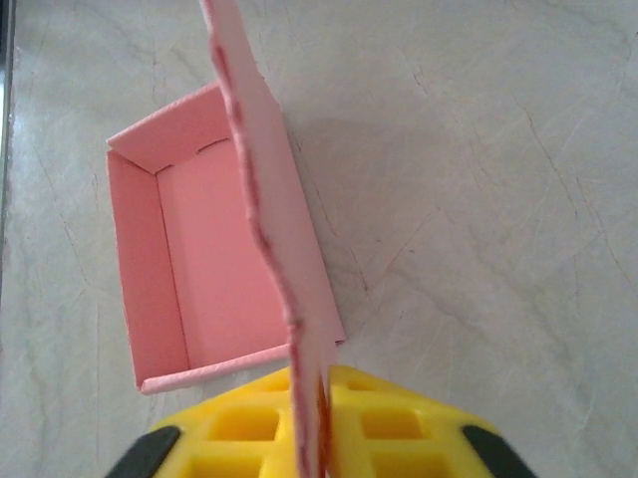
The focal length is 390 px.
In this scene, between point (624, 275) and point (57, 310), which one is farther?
point (57, 310)

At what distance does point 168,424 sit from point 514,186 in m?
0.20

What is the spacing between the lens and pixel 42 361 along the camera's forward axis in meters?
0.27

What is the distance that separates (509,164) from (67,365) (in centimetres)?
30.6

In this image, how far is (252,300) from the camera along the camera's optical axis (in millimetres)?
229

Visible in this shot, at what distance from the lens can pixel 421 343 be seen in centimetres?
20.0

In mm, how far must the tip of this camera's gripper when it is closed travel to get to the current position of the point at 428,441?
37

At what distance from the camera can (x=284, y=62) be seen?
0.859ft

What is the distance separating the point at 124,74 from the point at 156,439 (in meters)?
0.32

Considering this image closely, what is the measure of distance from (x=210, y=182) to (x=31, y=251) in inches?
6.45

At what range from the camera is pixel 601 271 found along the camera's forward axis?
0.18 metres

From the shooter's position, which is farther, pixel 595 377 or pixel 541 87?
pixel 541 87

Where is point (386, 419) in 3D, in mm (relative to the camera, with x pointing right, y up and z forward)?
(13, -33, 71)

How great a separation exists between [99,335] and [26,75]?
250mm

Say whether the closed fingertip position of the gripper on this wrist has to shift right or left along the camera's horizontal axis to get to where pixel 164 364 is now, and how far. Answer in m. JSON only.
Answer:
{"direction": "left", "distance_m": 0.085}

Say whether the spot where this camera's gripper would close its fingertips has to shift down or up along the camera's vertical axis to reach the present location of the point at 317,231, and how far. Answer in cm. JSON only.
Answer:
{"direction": "up", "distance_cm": 4.0}

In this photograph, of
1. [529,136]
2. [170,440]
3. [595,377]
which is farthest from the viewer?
[529,136]

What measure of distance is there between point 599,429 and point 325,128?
206 mm

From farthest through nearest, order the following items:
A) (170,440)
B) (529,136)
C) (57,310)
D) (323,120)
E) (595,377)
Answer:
(57,310)
(323,120)
(529,136)
(595,377)
(170,440)

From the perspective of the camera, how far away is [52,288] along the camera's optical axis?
28.4cm

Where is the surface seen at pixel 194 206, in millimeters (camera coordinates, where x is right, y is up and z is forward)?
(-77, 22, 253)

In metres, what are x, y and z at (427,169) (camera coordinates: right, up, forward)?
(0.063, 0.039, 0.218)

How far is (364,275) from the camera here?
0.22 m

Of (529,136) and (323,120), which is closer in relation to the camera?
(529,136)

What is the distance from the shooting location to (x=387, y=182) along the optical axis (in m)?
0.22

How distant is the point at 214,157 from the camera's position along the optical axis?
25.5cm

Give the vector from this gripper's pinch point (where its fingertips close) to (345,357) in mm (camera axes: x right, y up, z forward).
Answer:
(15, -28, 118)
